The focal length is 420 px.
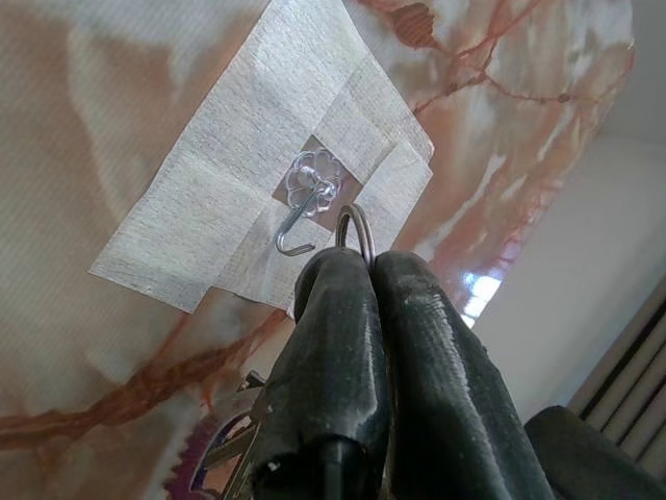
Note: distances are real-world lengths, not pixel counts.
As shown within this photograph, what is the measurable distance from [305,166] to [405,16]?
0.06m

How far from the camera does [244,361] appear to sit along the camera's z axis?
0.531 feet

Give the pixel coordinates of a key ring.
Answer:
(354,225)

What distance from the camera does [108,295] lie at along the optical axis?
115 mm

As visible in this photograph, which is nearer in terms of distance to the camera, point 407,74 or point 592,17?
point 407,74

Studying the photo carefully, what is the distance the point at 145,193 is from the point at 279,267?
0.06m

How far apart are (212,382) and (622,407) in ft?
4.01

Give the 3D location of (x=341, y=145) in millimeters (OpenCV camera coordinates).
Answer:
(5, -34, 146)

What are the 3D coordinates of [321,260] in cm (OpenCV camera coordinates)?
(-0.1, 0.4, 9.1)

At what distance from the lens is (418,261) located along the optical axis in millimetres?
87

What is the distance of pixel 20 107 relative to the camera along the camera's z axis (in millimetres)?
87

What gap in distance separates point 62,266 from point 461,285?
0.21 metres

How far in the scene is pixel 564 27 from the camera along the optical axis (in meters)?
0.21

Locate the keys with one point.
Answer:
[231,451]

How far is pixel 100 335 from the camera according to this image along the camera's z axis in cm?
11.9

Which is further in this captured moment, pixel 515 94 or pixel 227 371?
pixel 515 94

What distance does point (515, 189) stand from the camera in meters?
0.24

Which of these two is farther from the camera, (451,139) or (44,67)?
(451,139)

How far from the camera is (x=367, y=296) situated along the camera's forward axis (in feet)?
0.24
